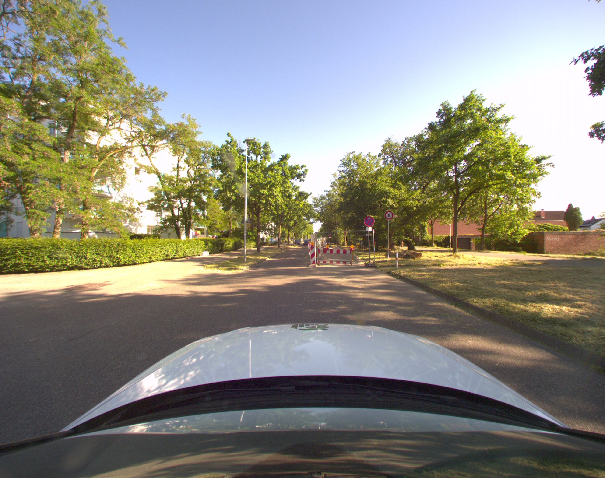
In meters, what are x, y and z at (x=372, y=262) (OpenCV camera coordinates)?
(3.87, 1.44, 13.24)

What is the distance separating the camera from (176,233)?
26900 millimetres

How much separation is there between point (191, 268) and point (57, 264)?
5.66 metres

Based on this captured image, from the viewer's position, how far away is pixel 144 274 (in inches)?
425

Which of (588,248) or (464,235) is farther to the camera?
(464,235)

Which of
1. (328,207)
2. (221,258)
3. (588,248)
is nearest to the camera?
(221,258)

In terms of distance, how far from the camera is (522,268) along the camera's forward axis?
9705 millimetres

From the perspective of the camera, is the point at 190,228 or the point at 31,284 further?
the point at 190,228

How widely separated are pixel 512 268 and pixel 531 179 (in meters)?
9.36

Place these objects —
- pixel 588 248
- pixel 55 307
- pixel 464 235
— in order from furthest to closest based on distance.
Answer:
pixel 464 235
pixel 588 248
pixel 55 307

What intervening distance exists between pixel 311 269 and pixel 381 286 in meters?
4.92

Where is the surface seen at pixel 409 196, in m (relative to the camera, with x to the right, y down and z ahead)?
(9.22, -3.63, 20.23)

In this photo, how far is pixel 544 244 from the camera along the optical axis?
857 inches

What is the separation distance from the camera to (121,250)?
12.4 meters

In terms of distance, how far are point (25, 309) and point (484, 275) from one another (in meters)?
13.6

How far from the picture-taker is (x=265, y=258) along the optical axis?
62.2ft

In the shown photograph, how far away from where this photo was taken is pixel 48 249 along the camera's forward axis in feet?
34.2

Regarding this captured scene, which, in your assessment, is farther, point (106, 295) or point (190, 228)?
point (190, 228)

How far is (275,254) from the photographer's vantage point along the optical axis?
77.2 feet

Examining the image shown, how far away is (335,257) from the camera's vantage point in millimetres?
18493

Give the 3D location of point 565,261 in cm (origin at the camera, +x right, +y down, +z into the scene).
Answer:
(1489, 136, 1302)

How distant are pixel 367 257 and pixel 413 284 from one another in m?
9.58

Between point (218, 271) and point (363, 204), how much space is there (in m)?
13.1
